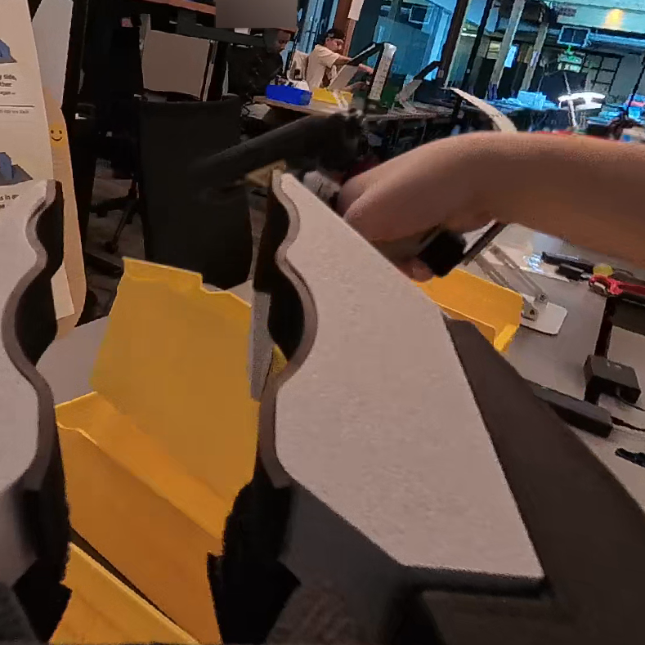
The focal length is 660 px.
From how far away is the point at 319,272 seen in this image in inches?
4.12

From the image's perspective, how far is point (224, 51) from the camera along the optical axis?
3.45 m

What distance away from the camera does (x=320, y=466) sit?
7.7cm

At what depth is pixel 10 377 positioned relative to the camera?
7.8 centimetres

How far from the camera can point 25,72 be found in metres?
0.50

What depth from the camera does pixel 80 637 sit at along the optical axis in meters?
0.40

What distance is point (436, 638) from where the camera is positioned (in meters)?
0.07

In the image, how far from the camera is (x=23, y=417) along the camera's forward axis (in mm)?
74

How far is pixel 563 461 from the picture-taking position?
8.3cm
